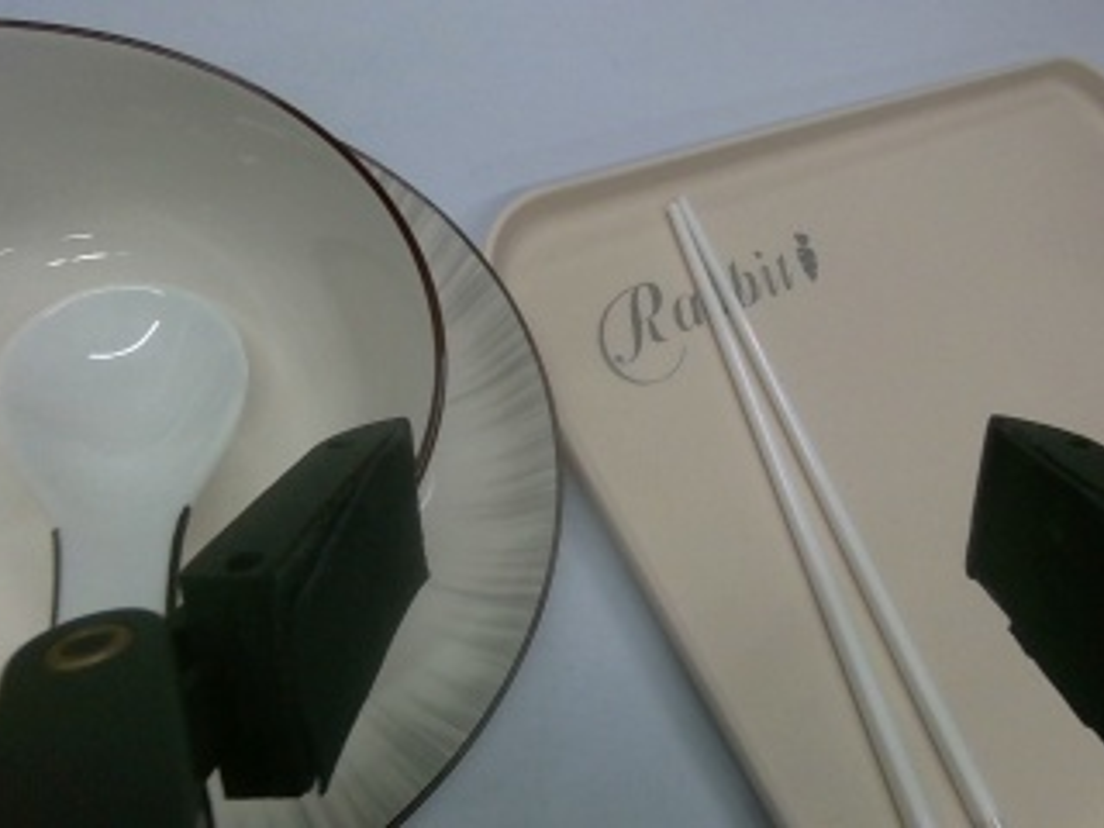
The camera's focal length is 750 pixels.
Which is further off, the tray at (995, 222) or the white spoon at (112, 408)?
the tray
What's the as-the-crow-flies distance from the tray at (995, 222) to the plate at (495, 519)?
266 millimetres
how long is the white spoon at (112, 408)
61 millimetres
How far from the camera would you say the plate at (495, 519) is?
177 millimetres
What's the camera's distance to the bowl at (150, 208)?
158 millimetres
